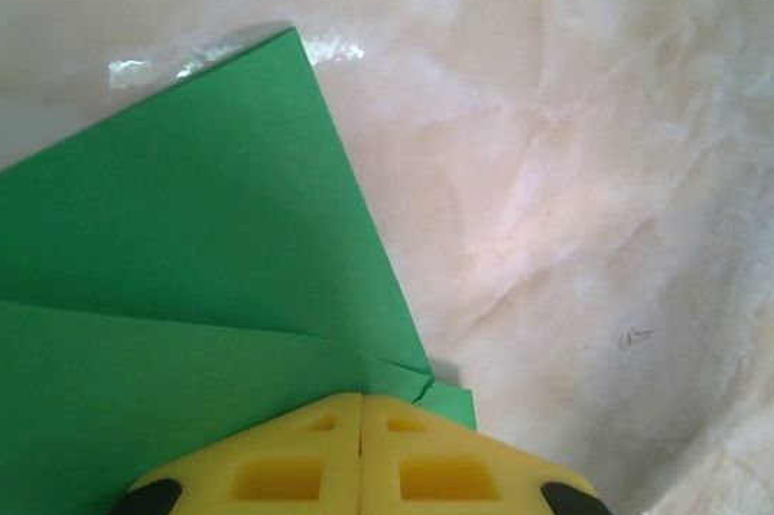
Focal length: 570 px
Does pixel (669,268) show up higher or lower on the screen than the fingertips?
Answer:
Higher
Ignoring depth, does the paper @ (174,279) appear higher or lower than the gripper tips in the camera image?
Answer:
Higher
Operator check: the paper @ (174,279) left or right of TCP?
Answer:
Left
